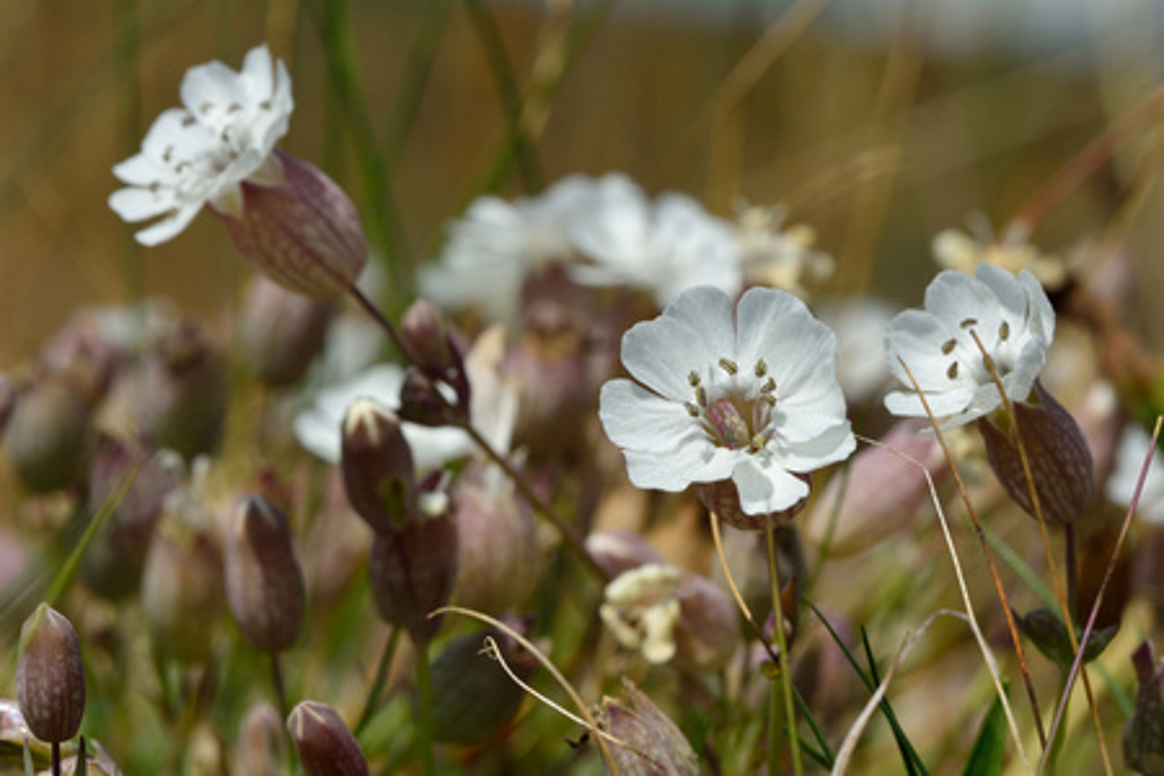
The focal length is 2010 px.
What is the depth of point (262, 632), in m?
0.207
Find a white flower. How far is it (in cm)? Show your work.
Pixel: (730, 397)
Edge pixels: (601, 394), (844, 404)
Span in pixels = sqrt((844 - 601)^2 + (404 - 394)^2) = 243 px
True span: about 2.2 cm
Distance from the camera = focal length * true span / span in pixels = 2010 * 2.2 / 243 = 18.2 cm
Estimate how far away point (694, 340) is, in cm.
18.2
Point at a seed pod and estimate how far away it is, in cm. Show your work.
Pixel: (265, 575)
Edge pixels: (252, 497), (275, 650)
Span in pixels = sqrt((275 - 252)^2 + (650 - 497)^2) = 155 px
True span: about 1.6 cm
Distance from the camera = focal length * true span / span in pixels = 2010 * 1.6 / 155 = 20.7 cm
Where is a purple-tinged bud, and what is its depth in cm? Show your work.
Pixel: (128, 516)
Edge pixels: (109, 598), (138, 446)
Span in pixels = sqrt((138 - 109)^2 + (598 - 446)^2) = 155 px
True span: about 1.8 cm
Distance from the camera = focal length * true span / span in pixels = 2010 * 1.8 / 155 = 23.3 cm
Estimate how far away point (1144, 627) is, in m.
0.246
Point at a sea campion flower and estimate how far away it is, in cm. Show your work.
Pixel: (991, 376)
Edge pixels: (932, 283), (1074, 518)
Span in pixels = sqrt((1074 - 932)^2 + (518 - 283)^2) = 275 px
True span: about 2.5 cm
Distance from the camera = focal length * true span / span in pixels = 2010 * 2.5 / 275 = 18.3 cm
